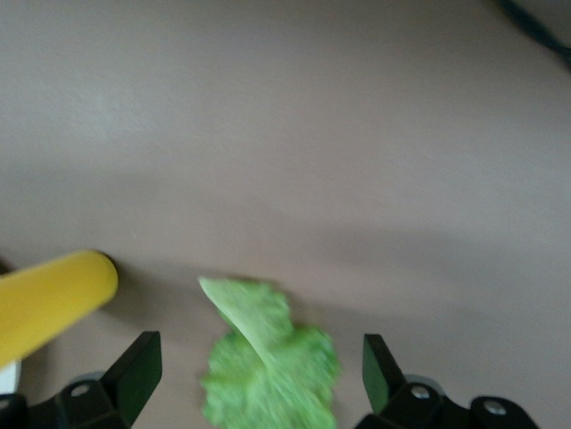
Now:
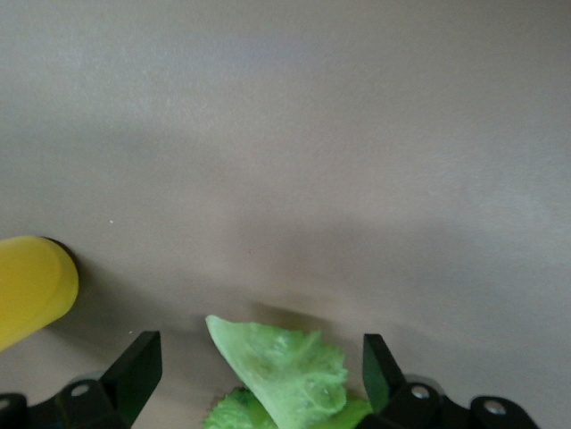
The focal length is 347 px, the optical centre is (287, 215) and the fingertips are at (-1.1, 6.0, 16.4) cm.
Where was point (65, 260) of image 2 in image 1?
[109, 263]
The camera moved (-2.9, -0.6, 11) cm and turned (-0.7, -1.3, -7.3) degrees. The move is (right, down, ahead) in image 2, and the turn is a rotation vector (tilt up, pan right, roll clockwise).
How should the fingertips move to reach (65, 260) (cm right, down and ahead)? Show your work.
Same point in image 1: (109, 263)
Lens distortion: small
With the camera's turn undone = (109, 263) rotated by (0.7, 1.3, 7.3) degrees = (115, 236)
Disparity in x = 115 − 65 = 50 px
Pixels from centre = 115 − 287 = -172 px
Depth = (focal length × move right − pixels from centre × move ahead) ÷ disparity = (347 × (-2.9) − (-172) × 11) ÷ 50 = (-1006.3 − (-1892)) ÷ 50 = 885.7 ÷ 50 = 17.7 cm
Right of the camera = (x − centre x) × depth ÷ focal length = (65 − 287) × 17.7 ÷ 347 = -11.3 cm
Down from the camera = (y − centre y) × depth ÷ focal length = (260 − 215) × 17.7 ÷ 347 = 2.3 cm
Offset = (right, down, depth) − fingertips = (-11.3, 2.3, 17.7) − (-1.1, 6.0, 16.4) = (-10.2, -3.7, 1.3) cm
Between the fingers? no
